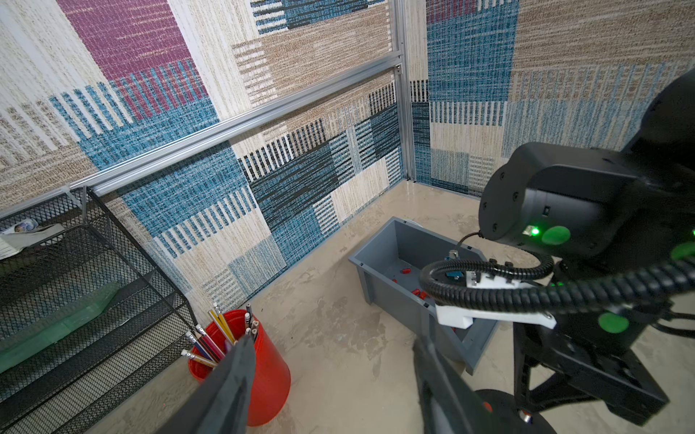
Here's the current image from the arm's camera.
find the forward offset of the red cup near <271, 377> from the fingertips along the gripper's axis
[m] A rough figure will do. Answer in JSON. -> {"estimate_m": 0.17}
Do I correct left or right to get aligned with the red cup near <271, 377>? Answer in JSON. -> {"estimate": "left"}
